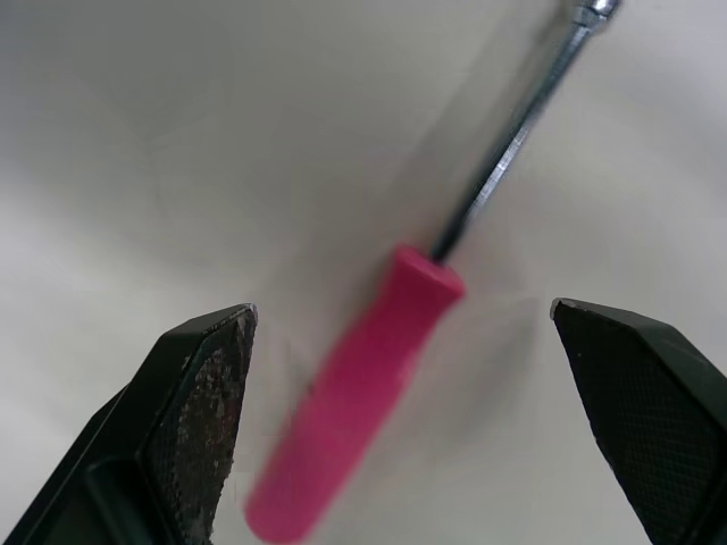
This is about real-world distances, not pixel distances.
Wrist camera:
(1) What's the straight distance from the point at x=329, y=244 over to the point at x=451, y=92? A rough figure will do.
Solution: 5 centimetres
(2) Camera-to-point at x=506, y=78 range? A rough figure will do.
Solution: 10 centimetres
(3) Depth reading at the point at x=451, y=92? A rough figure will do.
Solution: 10 centimetres
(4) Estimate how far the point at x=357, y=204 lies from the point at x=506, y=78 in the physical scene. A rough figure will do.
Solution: 4 centimetres
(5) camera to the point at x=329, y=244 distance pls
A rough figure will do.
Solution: 11 centimetres
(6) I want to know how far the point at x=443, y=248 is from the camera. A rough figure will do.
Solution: 11 centimetres
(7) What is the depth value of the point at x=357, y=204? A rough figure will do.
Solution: 11 centimetres
